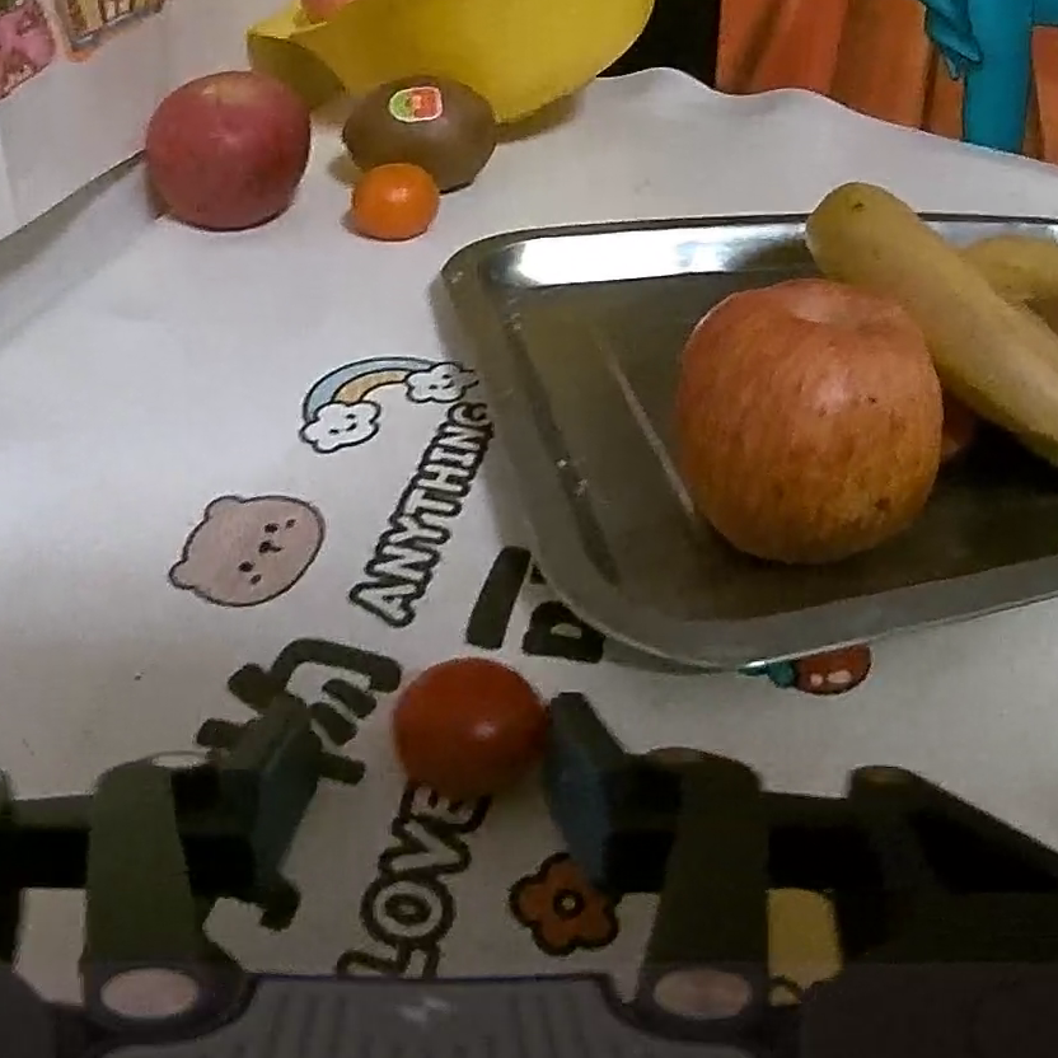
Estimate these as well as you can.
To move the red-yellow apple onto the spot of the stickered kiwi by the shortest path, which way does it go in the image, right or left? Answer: left
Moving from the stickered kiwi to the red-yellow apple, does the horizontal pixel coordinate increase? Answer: yes
